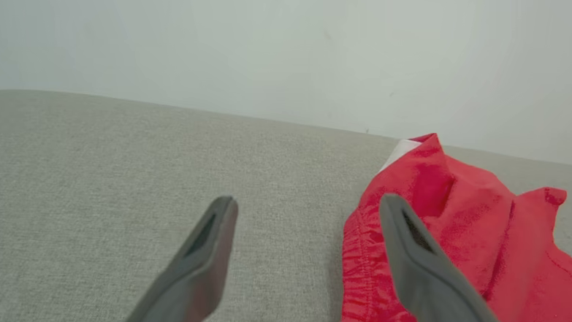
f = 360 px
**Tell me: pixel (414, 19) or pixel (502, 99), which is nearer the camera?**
Pixel (414, 19)

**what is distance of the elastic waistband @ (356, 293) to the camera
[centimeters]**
About 20.4 cm

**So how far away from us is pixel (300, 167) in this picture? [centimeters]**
About 35.1 cm

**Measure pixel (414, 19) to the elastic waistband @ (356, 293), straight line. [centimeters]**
About 60.7 cm

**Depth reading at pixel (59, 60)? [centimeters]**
About 67.5 cm

